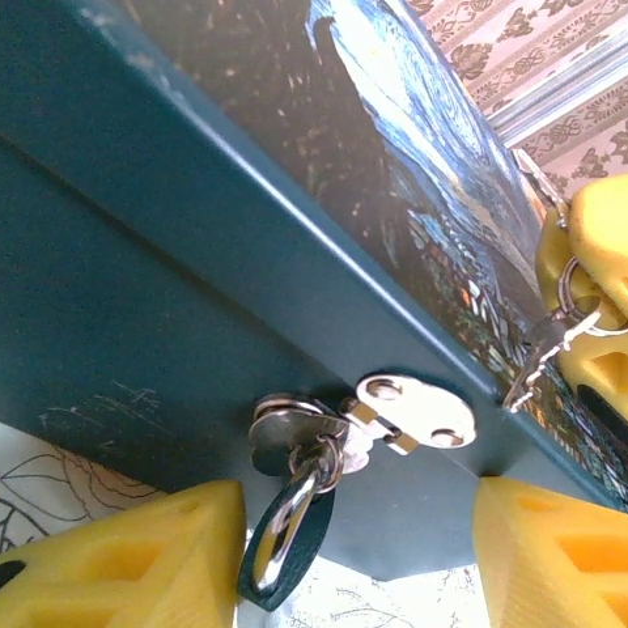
If the wrist rolled 180 degrees so the camera is upside down, would the key at (x=534, y=360) show up to the right or left of the padlock at (x=276, y=542)?
Answer:
left
Where should a robot be, left or right of the key at (x=534, y=360), to push it away from the side edge of the picture it's nearest?
Answer:
right
